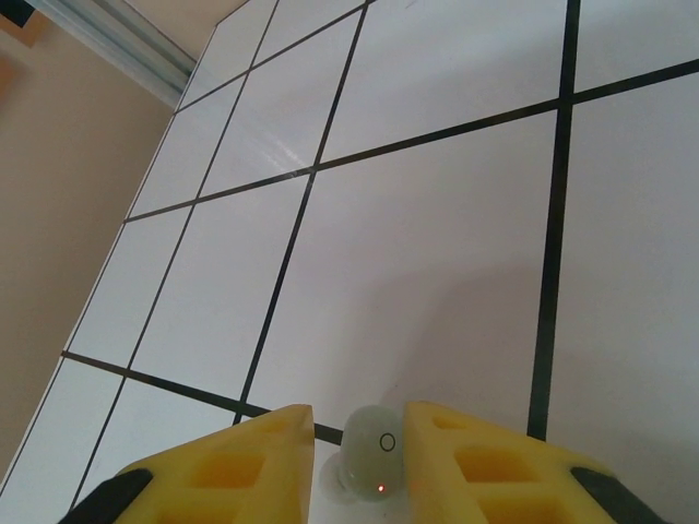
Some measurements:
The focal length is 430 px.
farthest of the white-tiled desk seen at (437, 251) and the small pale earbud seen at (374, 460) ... The white-tiled desk.
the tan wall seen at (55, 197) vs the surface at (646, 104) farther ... The tan wall seen at (55, 197).
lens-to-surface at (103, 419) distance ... 21.3 cm.
